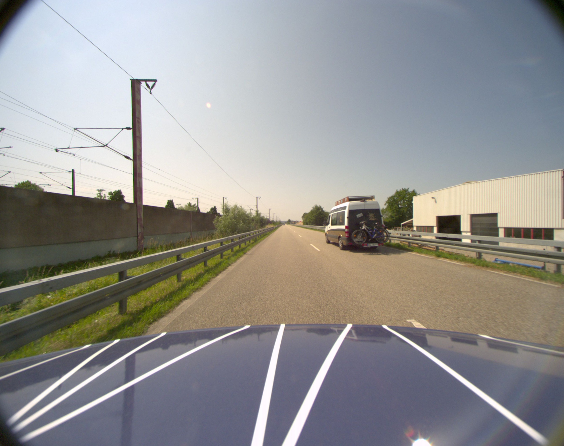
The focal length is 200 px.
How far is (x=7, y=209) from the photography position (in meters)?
7.08

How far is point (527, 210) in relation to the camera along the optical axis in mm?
22296

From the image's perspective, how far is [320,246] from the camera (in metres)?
13.4

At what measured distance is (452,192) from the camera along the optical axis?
31.6 metres

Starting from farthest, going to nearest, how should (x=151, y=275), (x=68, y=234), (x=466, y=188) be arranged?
1. (x=466, y=188)
2. (x=68, y=234)
3. (x=151, y=275)

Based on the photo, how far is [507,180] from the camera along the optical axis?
24.1 m

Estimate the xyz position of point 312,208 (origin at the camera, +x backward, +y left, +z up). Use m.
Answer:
(-68.79, -10.22, 5.87)

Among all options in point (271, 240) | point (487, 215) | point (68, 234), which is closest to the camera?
point (68, 234)

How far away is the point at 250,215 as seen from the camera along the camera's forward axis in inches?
1262

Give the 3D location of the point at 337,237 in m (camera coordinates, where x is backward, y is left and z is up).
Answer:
(-11.38, -3.15, -0.71)

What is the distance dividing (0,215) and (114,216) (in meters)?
4.61

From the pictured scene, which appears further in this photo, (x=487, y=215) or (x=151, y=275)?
(x=487, y=215)

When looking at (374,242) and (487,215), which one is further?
(487,215)

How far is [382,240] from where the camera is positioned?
7.63 m

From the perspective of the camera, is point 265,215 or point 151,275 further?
point 265,215

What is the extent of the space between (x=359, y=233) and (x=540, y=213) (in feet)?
91.2

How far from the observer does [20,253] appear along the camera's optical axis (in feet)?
24.3

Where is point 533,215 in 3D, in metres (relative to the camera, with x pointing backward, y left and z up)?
(-21.84, -27.63, 1.04)

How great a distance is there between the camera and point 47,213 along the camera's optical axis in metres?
8.27

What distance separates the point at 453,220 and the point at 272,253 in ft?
151

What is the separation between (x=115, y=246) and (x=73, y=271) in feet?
10.2

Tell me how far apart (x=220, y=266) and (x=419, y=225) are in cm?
4275

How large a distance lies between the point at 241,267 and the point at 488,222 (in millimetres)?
37967
